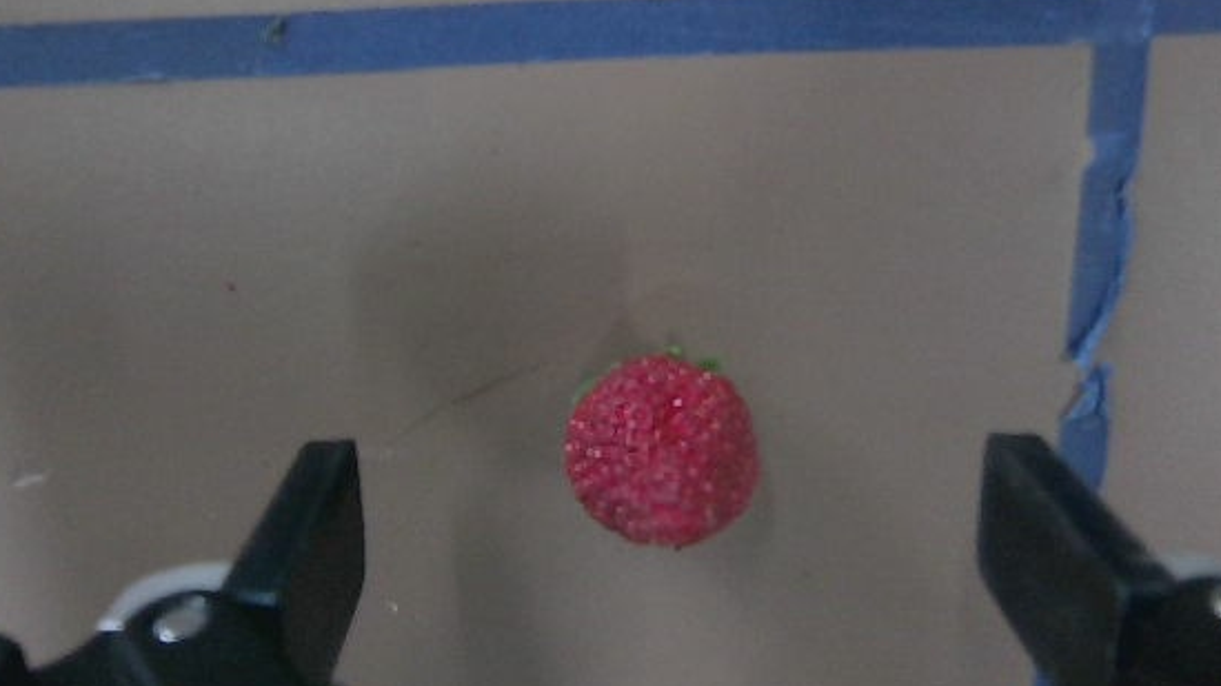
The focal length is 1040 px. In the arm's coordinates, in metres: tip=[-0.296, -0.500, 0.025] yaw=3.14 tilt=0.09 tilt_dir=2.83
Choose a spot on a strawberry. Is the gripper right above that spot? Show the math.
Strawberry: at (660, 447)
Spot straight below the gripper: (664, 454)
Offset right in the picture ≈ -0.001 m
Offset up in the picture ≈ 0.001 m
Picture right, in the arm's axes = (cos(yaw), sin(yaw)) = (cos(3.14), sin(3.14)) = (-1.000, 0.002)
Picture up, in the arm's axes = (-sin(yaw), cos(yaw)) = (-0.002, -1.000)
Move = offset right × picture right + offset up × picture up = -0.001 × (-1.000, 0.002) + 0.001 × (-0.002, -1.000) = (0.001, -0.001) m
Target = tip + move = (-0.296, -0.500) + (0.001, -0.001) = (-0.295, -0.501) m
Distance to move = √(0.001² + (-0.001)²) = 0.001 m
Lined up (within 0.02 m)? 0.001 < 0.02, so yes
